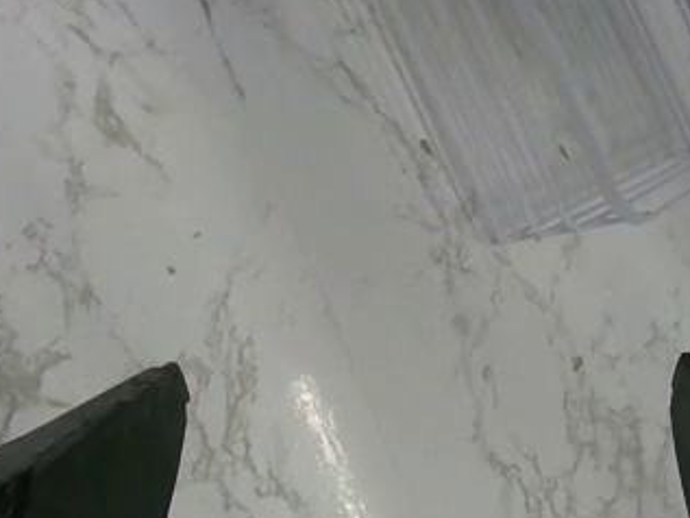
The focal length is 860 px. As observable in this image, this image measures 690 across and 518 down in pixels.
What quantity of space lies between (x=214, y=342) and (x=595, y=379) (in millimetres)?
260

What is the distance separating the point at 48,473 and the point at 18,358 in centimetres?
25.3

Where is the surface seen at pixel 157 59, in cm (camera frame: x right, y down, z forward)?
(-8.8, -9.4, 41.5)

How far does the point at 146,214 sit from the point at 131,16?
0.10 metres

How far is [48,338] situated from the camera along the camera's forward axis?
34.6cm

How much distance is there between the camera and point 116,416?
0.12 metres

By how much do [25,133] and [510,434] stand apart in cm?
28.9

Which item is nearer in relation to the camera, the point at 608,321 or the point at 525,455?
the point at 525,455

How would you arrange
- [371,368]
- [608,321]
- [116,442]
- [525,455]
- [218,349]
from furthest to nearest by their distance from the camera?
[608,321], [525,455], [371,368], [218,349], [116,442]

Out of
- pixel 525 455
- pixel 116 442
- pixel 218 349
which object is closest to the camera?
pixel 116 442

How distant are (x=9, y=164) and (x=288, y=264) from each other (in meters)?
0.13

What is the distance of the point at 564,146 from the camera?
583 mm

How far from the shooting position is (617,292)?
56.8 centimetres

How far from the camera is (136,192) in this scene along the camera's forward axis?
1.268 feet

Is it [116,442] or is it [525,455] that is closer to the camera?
[116,442]

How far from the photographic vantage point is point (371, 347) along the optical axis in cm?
43.4

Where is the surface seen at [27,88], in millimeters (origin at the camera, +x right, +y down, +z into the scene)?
(-133, -72, 373)

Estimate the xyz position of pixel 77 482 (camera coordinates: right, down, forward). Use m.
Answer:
(-0.033, 0.028, 0.108)

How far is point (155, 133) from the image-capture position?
1.318 feet

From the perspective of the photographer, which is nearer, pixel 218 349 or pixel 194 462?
pixel 194 462

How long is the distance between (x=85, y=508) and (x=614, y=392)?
1.556ft

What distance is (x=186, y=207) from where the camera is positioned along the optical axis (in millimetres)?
399

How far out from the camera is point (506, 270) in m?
0.51
